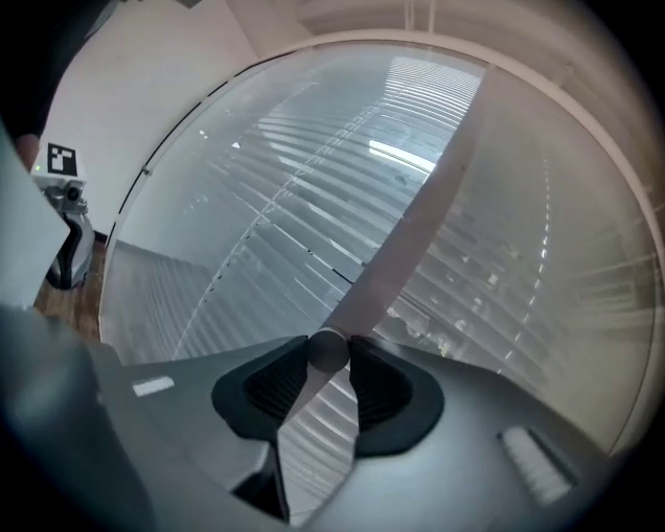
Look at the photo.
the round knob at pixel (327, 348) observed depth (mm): 100
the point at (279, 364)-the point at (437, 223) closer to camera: point at (279, 364)
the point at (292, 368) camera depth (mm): 79
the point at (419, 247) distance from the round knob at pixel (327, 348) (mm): 96
